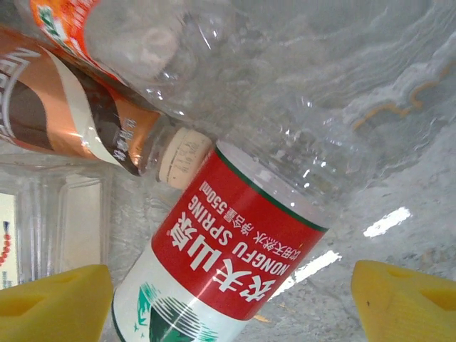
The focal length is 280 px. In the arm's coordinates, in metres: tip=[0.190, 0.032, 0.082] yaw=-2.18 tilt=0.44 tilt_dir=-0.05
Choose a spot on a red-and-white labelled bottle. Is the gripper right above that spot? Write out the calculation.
Red-and-white labelled bottle: pixel (235, 264)
Where the gripper would land: (238, 265)
Error right in the picture ≈ -0.001 m
Error up in the picture ≈ 0.000 m
Picture right, in the arm's axes = (cos(yaw), sin(yaw)) = (cos(-2.18), sin(-2.18)) = (-0.572, -0.820)
Picture up, in the arm's axes = (-sin(yaw), cos(yaw)) = (0.820, -0.572)
Move = error right · picture right + error up · picture up = -0.001 · (-0.572, -0.820) + 0.000 · (0.820, -0.572) = (0.001, 0.001) m
Goal = tip + move = (0.190, 0.032) + (0.001, 0.001) = (0.191, 0.033) m
Distance to move = √(0.001² + 0.001²) = 0.001 m
Lined up (within 0.02 m)? 0.001 < 0.02, so yes
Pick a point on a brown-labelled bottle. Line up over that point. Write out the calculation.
Brown-labelled bottle: pixel (65, 121)
Where the gripper would land: (238, 265)
Error right in the picture ≈ -0.083 m
Error up in the picture ≈ 0.058 m
Picture right, in the arm's axes = (cos(yaw), sin(yaw)) = (cos(-2.18), sin(-2.18)) = (-0.572, -0.820)
Picture up, in the arm's axes = (-sin(yaw), cos(yaw)) = (0.820, -0.572)
Move = error right · picture right + error up · picture up = -0.083 · (-0.572, -0.820) + 0.058 · (0.820, -0.572) = (0.095, 0.035) m
Goal = tip + move = (0.190, 0.032) + (0.095, 0.035) = (0.285, 0.067) m
Distance to move = √(0.095² + 0.035²) = 0.101 m
Lined up already (within 0.02 m)? 0.101 ≥ 0.02, so no
